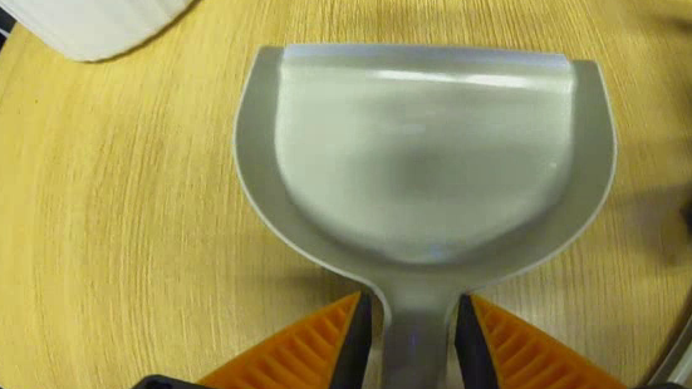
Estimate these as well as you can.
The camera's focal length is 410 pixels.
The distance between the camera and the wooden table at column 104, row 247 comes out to 0.203 m.
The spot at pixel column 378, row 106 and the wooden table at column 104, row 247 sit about 0.180 m from each other.
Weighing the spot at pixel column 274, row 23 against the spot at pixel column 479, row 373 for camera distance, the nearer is the spot at pixel column 479, row 373.
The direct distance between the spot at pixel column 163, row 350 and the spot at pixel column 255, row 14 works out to 0.229 m.
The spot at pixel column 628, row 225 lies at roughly 0.164 m from the camera.
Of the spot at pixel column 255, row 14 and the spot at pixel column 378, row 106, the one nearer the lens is the spot at pixel column 378, row 106.
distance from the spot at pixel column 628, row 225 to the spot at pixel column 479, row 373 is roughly 0.127 m
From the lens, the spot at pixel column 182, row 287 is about 0.192 m away.
